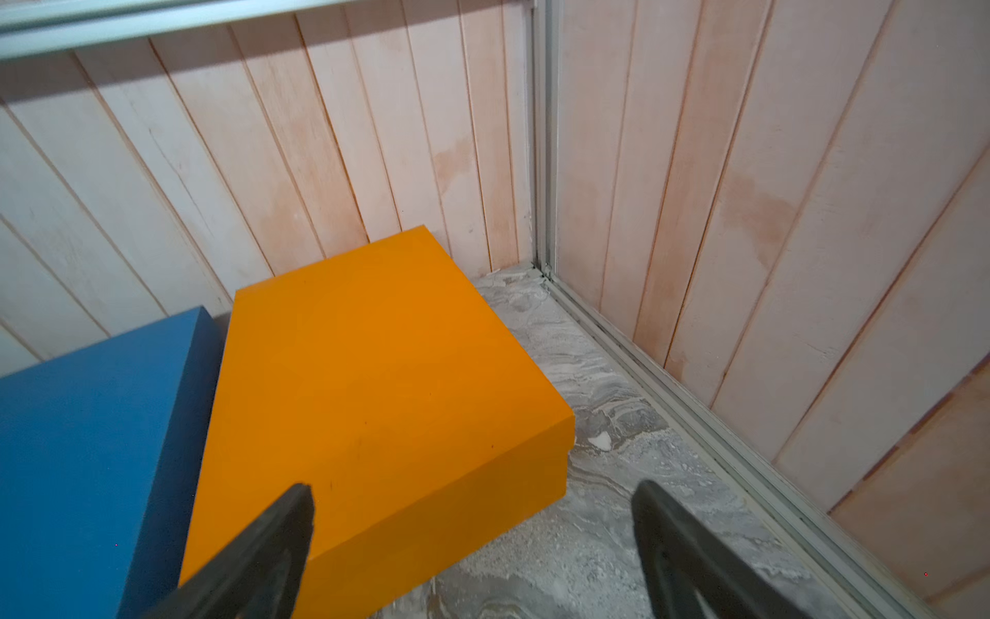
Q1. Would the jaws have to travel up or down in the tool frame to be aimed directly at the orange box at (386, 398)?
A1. down

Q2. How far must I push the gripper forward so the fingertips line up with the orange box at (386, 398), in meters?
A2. 0.156

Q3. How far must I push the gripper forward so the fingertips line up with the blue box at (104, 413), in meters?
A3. 0.171

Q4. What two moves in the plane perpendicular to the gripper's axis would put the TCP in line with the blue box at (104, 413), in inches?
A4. 13.2 left / 5.2 down

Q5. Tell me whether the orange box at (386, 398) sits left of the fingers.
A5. Yes.

